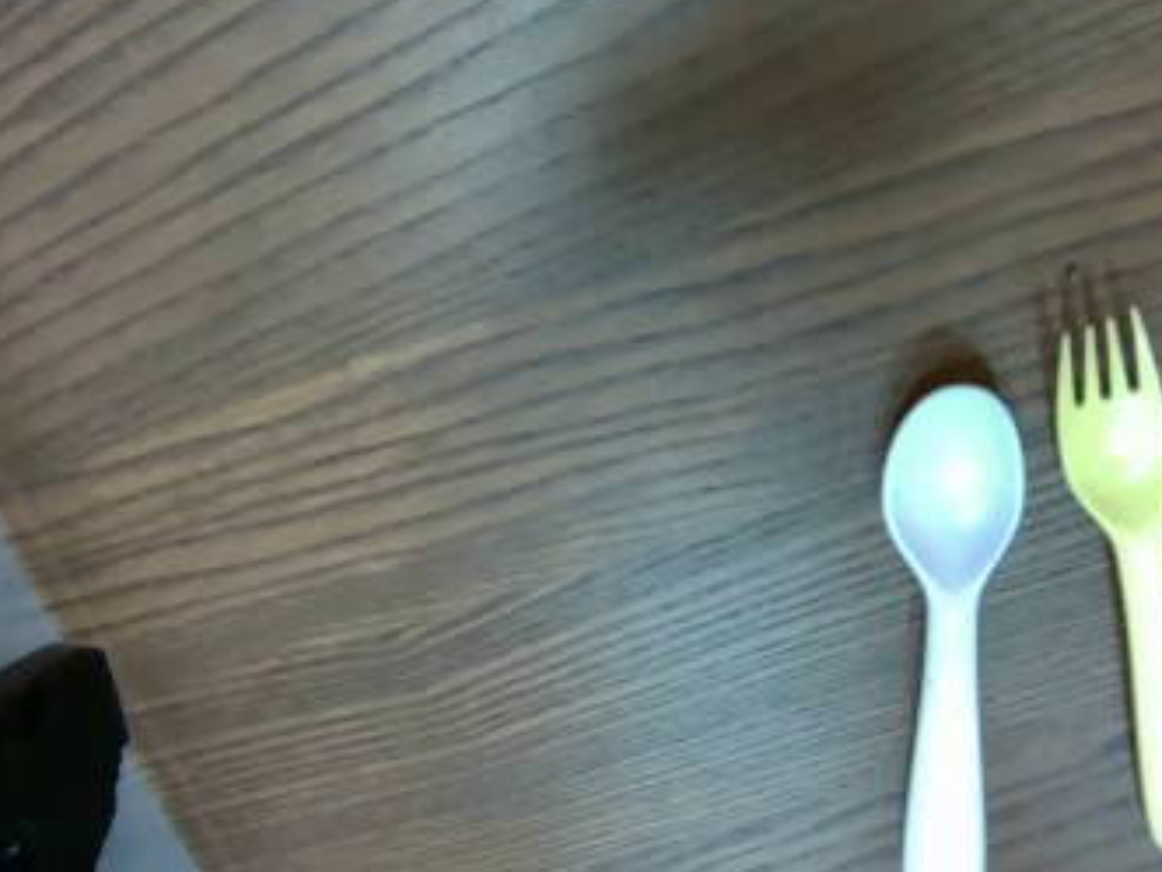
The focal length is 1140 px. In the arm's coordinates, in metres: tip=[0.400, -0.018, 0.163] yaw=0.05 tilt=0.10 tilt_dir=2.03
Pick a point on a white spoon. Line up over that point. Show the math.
White spoon: at (957, 446)
Where the gripper would land: (675, 200)
Gap right in the image ≈ 0.064 m
Gap up in the image ≈ -0.053 m
Image right, in the arm's axes = (cos(yaw), sin(yaw)) = (cos(0.05), sin(0.05)) = (0.999, 0.050)
Image up, in the arm's axes = (-sin(yaw), cos(yaw)) = (-0.050, 0.999)
Move = gap right × image right + gap up × image up = 0.064 × (0.999, 0.050) + (-0.053) × (-0.050, 0.999) = (0.067, -0.050) m
New position = tip + move = (0.400, -0.018) + (0.067, -0.050) = (0.467, -0.068) m
Distance to move = √(0.067² + (-0.050)²) = 0.084 m
Lined up before moving (within 0.02 m)? 0.084 ≥ 0.02, so no
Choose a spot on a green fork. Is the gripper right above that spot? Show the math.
Green fork: at (1114, 425)
Where the gripper would land: (675, 200)
Gap right in the image ≈ 0.101 m
Gap up in the image ≈ -0.048 m
Image right, in the arm's axes = (cos(yaw), sin(yaw)) = (cos(0.05), sin(0.05)) = (0.999, 0.050)
Image up, in the arm's axes = (-sin(yaw), cos(yaw)) = (-0.050, 0.999)
Move = gap right × image right + gap up × image up = 0.101 × (0.999, 0.050) + (-0.048) × (-0.050, 0.999) = (0.103, -0.043) m
New position = tip + move = (0.400, -0.018) + (0.103, -0.043) = (0.503, -0.061) m
Distance to move = √(0.103² + (-0.043)²) = 0.112 m
Lined up (within 0.02 m)? 0.112 ≥ 0.02, so no
